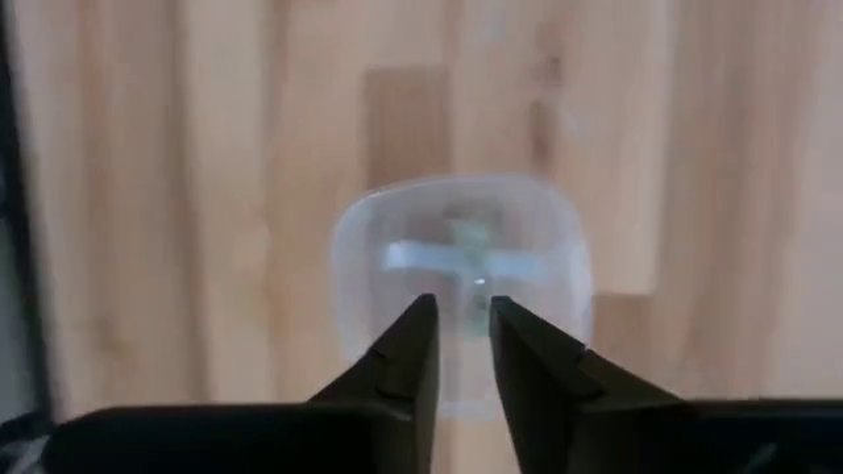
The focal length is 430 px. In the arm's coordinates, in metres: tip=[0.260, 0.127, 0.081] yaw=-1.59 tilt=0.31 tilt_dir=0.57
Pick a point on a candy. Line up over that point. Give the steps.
Candy: pixel (464, 248)
Going straight down, the gripper lands at: (485, 259)
Error right in the image: about -0.010 m
Error up in the image: about 0.005 m
Image right, in the arm's axes = (cos(yaw), sin(yaw)) = (cos(-1.59), sin(-1.59)) = (-0.019, -1.000)
Image up, in the arm's axes = (-sin(yaw), cos(yaw)) = (1.000, -0.019)
Move = error right * image right + error up * image up = -0.010 * (-0.019, -1.000) + 0.005 * (1.000, -0.019) = (0.005, 0.010) m
Target = tip + move = (0.260, 0.127) + (0.005, 0.010) = (0.265, 0.137) m
Distance to move = sqrt(0.005^2 + 0.010^2) = 0.011 m
Lined up already (within 0.02 m)? 0.011 < 0.02, so yes
